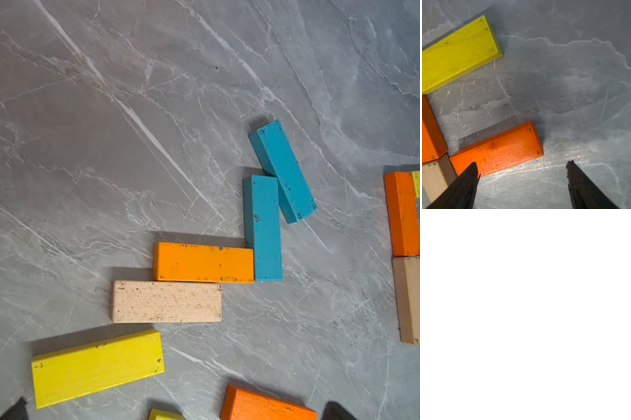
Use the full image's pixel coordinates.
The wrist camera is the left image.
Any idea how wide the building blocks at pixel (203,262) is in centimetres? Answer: About 2.8 centimetres
